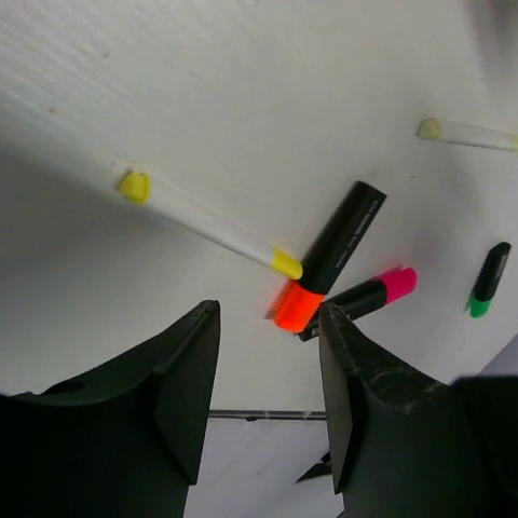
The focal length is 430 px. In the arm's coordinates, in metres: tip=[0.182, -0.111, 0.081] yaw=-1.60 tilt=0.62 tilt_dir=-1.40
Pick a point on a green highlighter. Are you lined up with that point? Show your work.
Green highlighter: pixel (496, 259)
Going straight down, the gripper lands at: (182, 211)
Error right in the picture ~ 0.308 m
Error up in the picture ~ -0.183 m
Picture right, in the arm's axes = (cos(yaw), sin(yaw)) = (cos(-1.60), sin(-1.60)) = (-0.029, -1.000)
Picture up, in the arm's axes = (-sin(yaw), cos(yaw)) = (1.000, -0.029)
Move = error right * picture right + error up * picture up = 0.308 * (-0.029, -1.000) + (-0.183) * (1.000, -0.029) = (-0.192, -0.303) m
New position = tip + move = (0.182, -0.111) + (-0.192, -0.303) = (-0.010, -0.414) m
Length of the move = sqrt((-0.192)**2 + (-0.303)**2) = 0.359 m
Lined up (within 0.02 m)? 0.359 >= 0.02, so no
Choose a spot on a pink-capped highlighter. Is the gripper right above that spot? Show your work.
Pink-capped highlighter: pixel (385, 288)
Going straight down, the gripper lands at: (182, 211)
Error right in the picture ~ 0.138 m
Error up in the picture ~ -0.123 m
Picture right, in the arm's axes = (cos(yaw), sin(yaw)) = (cos(-1.60), sin(-1.60)) = (-0.029, -1.000)
Picture up, in the arm's axes = (-sin(yaw), cos(yaw)) = (1.000, -0.029)
Move = error right * picture right + error up * picture up = 0.138 * (-0.029, -1.000) + (-0.123) * (1.000, -0.029) = (-0.127, -0.134) m
New position = tip + move = (0.182, -0.111) + (-0.127, -0.134) = (0.055, -0.245) m
Length of the move = sqrt((-0.127)**2 + (-0.134)**2) = 0.185 m
Lined up (within 0.02 m)? 0.185 >= 0.02, so no
